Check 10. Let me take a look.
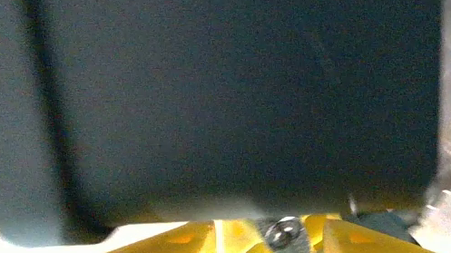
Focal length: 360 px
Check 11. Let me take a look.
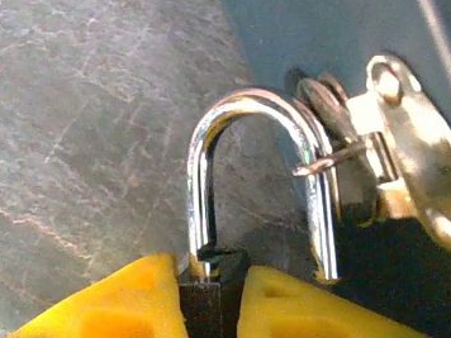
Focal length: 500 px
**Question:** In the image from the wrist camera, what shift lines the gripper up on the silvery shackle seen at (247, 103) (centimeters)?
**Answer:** Right: 0.4 cm / up: 3.8 cm.

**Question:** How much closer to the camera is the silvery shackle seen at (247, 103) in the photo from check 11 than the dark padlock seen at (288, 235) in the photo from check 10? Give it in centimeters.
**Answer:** 3.5 cm.

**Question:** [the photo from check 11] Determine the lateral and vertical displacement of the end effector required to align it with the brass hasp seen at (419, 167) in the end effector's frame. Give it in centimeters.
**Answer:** Right: 2.4 cm / up: 3.9 cm.

